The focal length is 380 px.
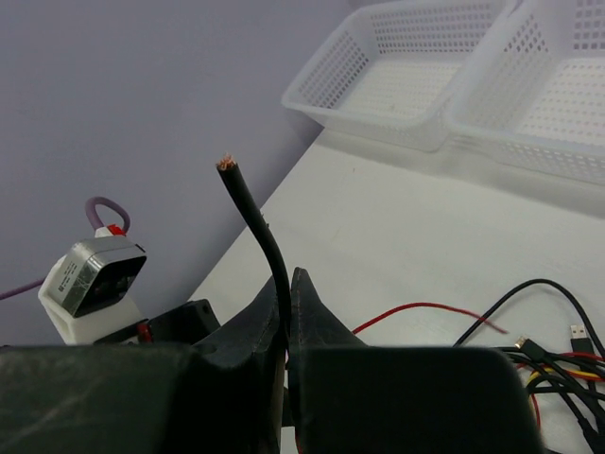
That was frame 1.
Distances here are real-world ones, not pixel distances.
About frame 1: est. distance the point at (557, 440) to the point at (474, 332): 116 mm
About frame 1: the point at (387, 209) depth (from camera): 569 mm
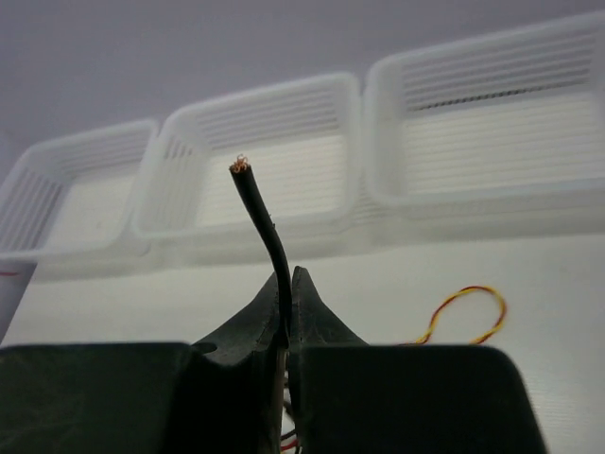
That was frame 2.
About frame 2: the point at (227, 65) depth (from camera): 582 mm
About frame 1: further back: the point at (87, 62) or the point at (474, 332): The point at (87, 62)
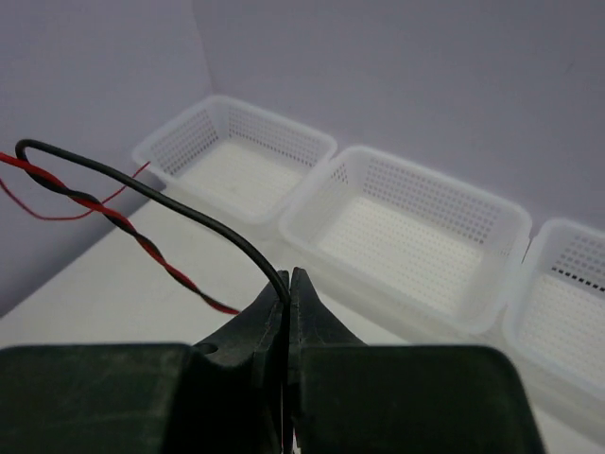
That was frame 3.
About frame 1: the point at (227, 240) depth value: 780 mm
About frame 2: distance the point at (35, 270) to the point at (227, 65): 546 mm
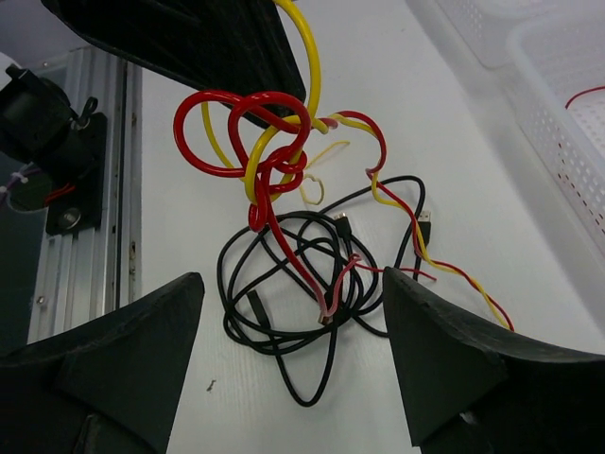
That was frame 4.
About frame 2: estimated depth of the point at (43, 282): 698 mm
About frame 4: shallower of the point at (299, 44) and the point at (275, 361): The point at (275, 361)
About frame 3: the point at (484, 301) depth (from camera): 514 mm
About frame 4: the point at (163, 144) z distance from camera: 516 mm
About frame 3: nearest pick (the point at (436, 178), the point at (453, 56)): The point at (453, 56)
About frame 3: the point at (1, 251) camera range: 628 mm
